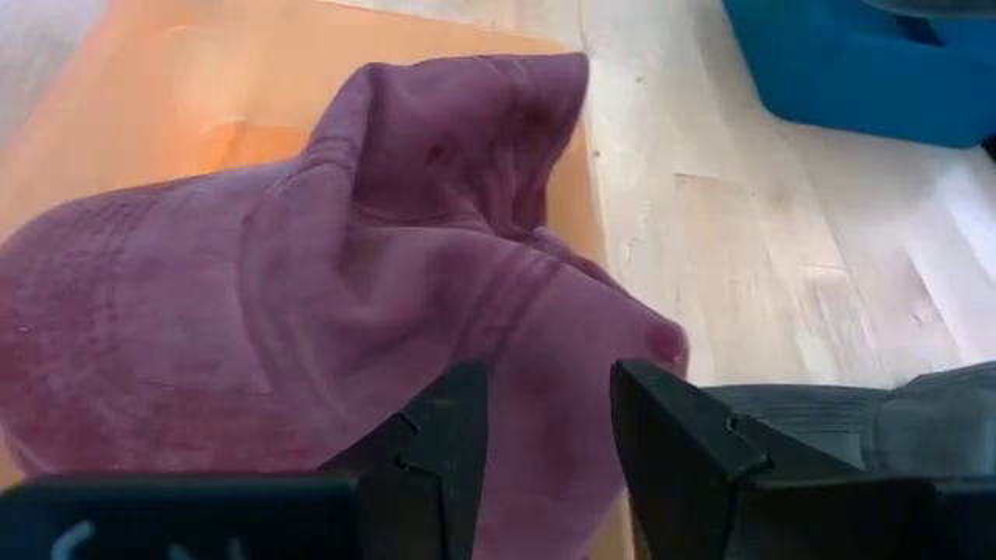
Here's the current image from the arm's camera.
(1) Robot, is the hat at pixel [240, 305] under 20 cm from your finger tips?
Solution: Yes.
